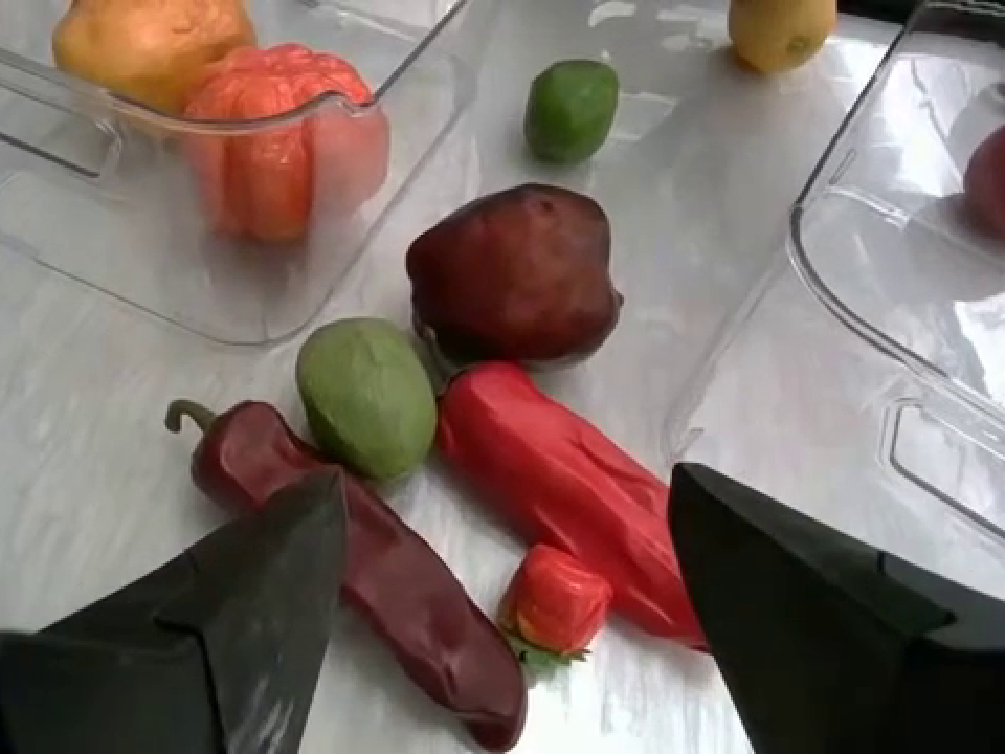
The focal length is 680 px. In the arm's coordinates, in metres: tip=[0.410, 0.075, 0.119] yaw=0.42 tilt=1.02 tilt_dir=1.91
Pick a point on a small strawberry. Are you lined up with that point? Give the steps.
Small strawberry: pixel (557, 604)
Where the gripper would land if lowered vertically: (438, 653)
Gap right in the picture: about 0.036 m
Gap up in the picture: about 0.016 m
Picture right, in the arm's axes = (cos(yaw), sin(yaw)) = (cos(0.42), sin(0.42)) = (0.913, 0.408)
Picture up, in the arm's axes = (-sin(yaw), cos(yaw)) = (-0.408, 0.913)
Move = gap right * picture right + gap up * picture up = 0.036 * (0.913, 0.408) + 0.016 * (-0.408, 0.913) = (0.026, 0.029) m
Target = tip + move = (0.410, 0.075) + (0.026, 0.029) = (0.436, 0.104) m
Length of the move = sqrt(0.026^2 + 0.029^2) = 0.039 m
Lined up (within 0.02 m)? 0.039 >= 0.02, so no
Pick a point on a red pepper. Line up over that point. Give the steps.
Red pepper: pixel (564, 493)
Where the gripper would land if lowered vertically: (438, 653)
Gap right in the picture: about 0.040 m
Gap up in the picture: about 0.050 m
Picture right, in the arm's axes = (cos(yaw), sin(yaw)) = (cos(0.42), sin(0.42)) = (0.913, 0.408)
Picture up, in the arm's axes = (-sin(yaw), cos(yaw)) = (-0.408, 0.913)
Move = gap right * picture right + gap up * picture up = 0.040 * (0.913, 0.408) + 0.050 * (-0.408, 0.913) = (0.016, 0.062) m
Target = tip + move = (0.410, 0.075) + (0.016, 0.062) = (0.426, 0.137) m
Length of the move = sqrt(0.016^2 + 0.062^2) = 0.064 m
Lined up before the move (within 0.02 m)? 0.064 >= 0.02, so no
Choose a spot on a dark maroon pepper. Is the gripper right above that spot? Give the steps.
Dark maroon pepper: pixel (365, 570)
Where the gripper would land if lowered vertically: (438, 653)
Gap right in the picture: about -0.020 m
Gap up in the picture: about 0.018 m
Picture right, in the arm's axes = (cos(yaw), sin(yaw)) = (cos(0.42), sin(0.42)) = (0.913, 0.408)
Picture up, in the arm's axes = (-sin(yaw), cos(yaw)) = (-0.408, 0.913)
Move = gap right * picture right + gap up * picture up = -0.020 * (0.913, 0.408) + 0.018 * (-0.408, 0.913) = (-0.026, 0.008) m
Target = tip + move = (0.410, 0.075) + (-0.026, 0.008) = (0.384, 0.083) m
Length of the move = sqrt((-0.026)^2 + 0.008^2) = 0.027 m
Lined up (within 0.02 m)? 0.027 >= 0.02, so no
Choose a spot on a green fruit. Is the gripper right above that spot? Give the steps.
Green fruit: pixel (365, 398)
Where the gripper would land if lowered vertically: (438, 653)
Gap right in the picture: about -0.025 m
Gap up in the picture: about 0.069 m
Picture right, in the arm's axes = (cos(yaw), sin(yaw)) = (cos(0.42), sin(0.42)) = (0.913, 0.408)
Picture up, in the arm's axes = (-sin(yaw), cos(yaw)) = (-0.408, 0.913)
Move = gap right * picture right + gap up * picture up = -0.025 * (0.913, 0.408) + 0.069 * (-0.408, 0.913) = (-0.051, 0.053) m
Target = tip + move = (0.410, 0.075) + (-0.051, 0.053) = (0.359, 0.128) m
Length of the move = sqrt((-0.051)^2 + 0.053^2) = 0.074 m
Lined up (within 0.02 m)? 0.074 >= 0.02, so no
